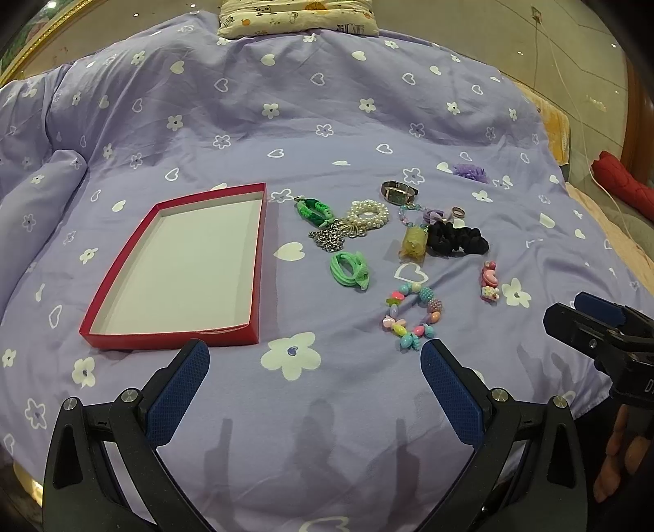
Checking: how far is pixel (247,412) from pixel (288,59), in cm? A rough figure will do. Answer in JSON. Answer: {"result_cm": 71}
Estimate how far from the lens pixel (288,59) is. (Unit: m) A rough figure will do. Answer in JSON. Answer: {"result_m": 0.48}
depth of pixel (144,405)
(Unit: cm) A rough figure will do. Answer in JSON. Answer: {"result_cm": 6}
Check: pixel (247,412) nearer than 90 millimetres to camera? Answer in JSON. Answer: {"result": false}
